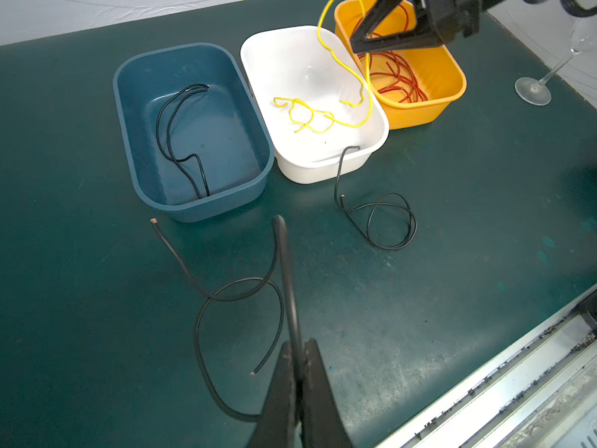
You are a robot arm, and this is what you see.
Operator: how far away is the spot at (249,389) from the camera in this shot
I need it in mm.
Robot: 273mm
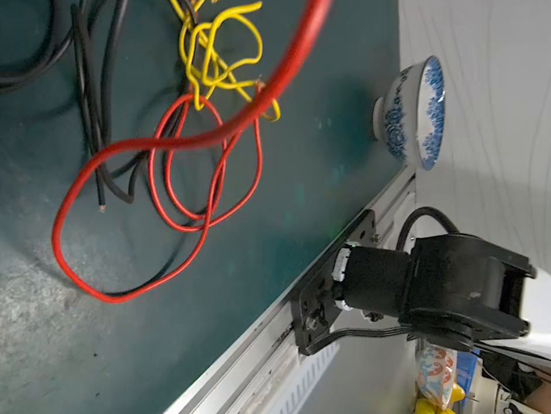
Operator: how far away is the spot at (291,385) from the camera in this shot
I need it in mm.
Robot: 379mm
